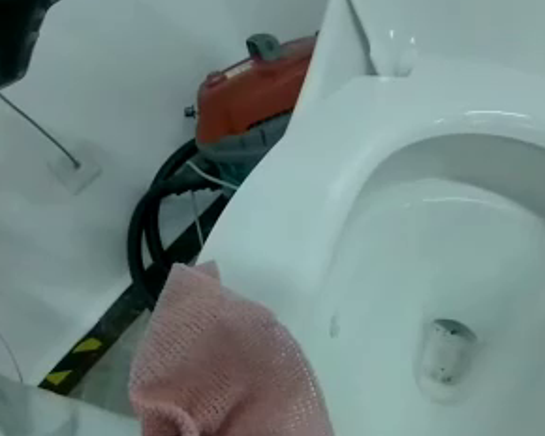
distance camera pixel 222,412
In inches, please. Roughly 3.7 inches
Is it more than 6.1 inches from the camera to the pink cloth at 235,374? No
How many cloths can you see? Just one.
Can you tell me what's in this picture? A pink cloth is held against the side of a white toilet, with a red and grey machine and a black hose by the wall behind it.
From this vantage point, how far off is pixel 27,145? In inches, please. Roughly 16.6 inches
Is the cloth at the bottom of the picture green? No, it's pink.
